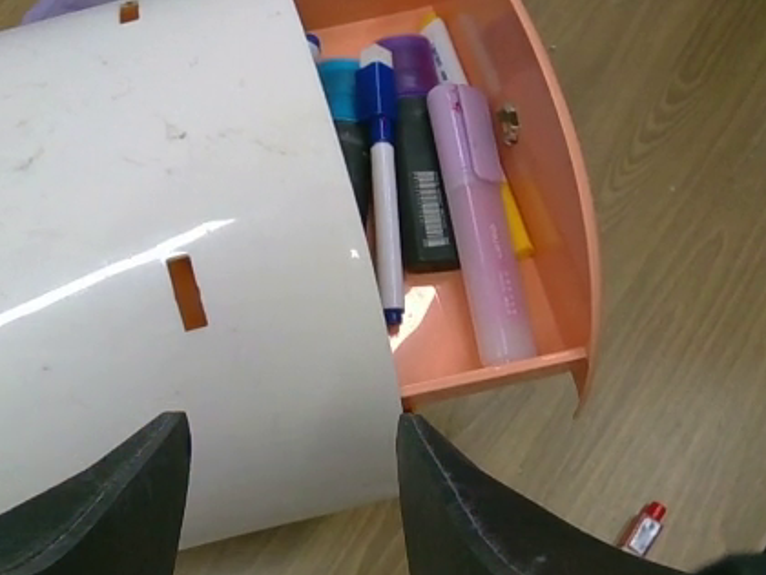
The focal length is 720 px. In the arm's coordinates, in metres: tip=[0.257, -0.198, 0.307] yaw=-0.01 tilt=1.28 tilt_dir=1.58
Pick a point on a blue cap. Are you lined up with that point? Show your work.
Blue cap: at (336, 72)
Where the gripper would land if it went straight down: (335, 569)
Error right in the picture ≈ 0.007 m
Error up in the picture ≈ 0.179 m
Picture right, in the arm's axes = (cos(yaw), sin(yaw)) = (cos(-0.01), sin(-0.01)) = (1.000, -0.010)
Picture up, in the arm's axes = (-sin(yaw), cos(yaw)) = (0.010, 1.000)
Move = error right * picture right + error up * picture up = 0.007 * (1.000, -0.010) + 0.179 * (0.010, 1.000) = (0.009, 0.179) m
Target = tip + move = (0.257, -0.198) + (0.009, 0.179) = (0.266, -0.019) m
Length of the move = sqrt(0.009^2 + 0.179^2) = 0.179 m
Lined up (within 0.02 m)? 0.179 >= 0.02, so no
